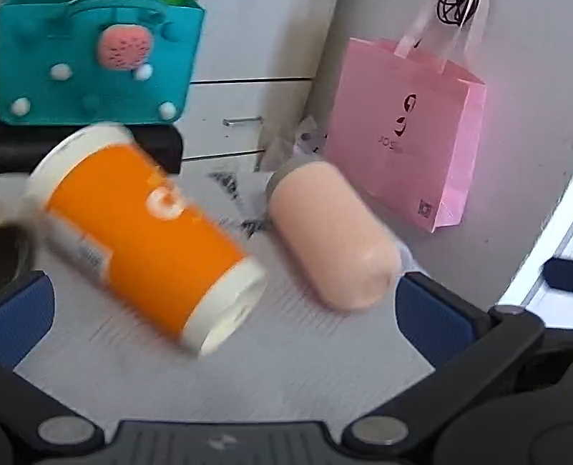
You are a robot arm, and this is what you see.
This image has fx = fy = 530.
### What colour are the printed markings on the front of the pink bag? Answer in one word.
Black

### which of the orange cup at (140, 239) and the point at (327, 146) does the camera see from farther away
point at (327, 146)

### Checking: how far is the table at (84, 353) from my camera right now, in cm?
27.1

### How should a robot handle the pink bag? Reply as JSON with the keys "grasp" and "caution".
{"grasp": "lift it by its handles", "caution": "avoid squeezing or crumpling its sides"}

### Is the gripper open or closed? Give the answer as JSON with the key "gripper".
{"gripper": "open"}

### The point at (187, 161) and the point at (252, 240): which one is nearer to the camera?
point at (252, 240)

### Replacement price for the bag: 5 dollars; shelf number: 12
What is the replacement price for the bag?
5 dollars

